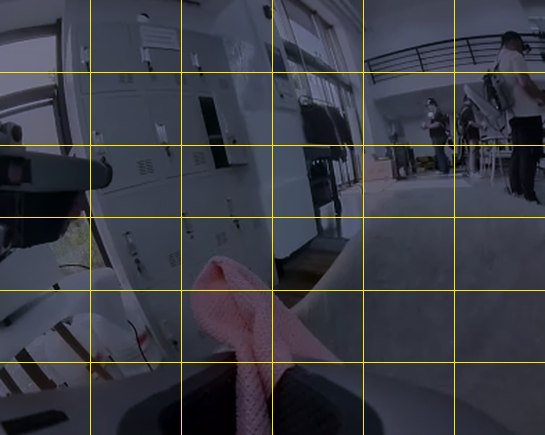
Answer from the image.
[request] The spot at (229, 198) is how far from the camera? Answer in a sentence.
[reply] The spot at (229, 198) appears at a camera distance of 1.17 metres.
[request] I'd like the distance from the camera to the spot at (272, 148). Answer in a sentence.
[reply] The camera is separated from the spot at (272, 148) by 1.39 metres.
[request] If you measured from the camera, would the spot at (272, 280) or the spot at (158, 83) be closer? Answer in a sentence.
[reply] In this photo, of the spot at (272, 280) and the spot at (158, 83), the one closer to the camera is the spot at (158, 83).
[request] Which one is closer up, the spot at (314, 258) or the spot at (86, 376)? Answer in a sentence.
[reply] For the spot at (314, 258) versus the spot at (86, 376), closer to the camera is the spot at (86, 376).
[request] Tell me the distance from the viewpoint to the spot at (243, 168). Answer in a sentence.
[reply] The spot at (243, 168) lies at roughly 1.25 metres from the camera.
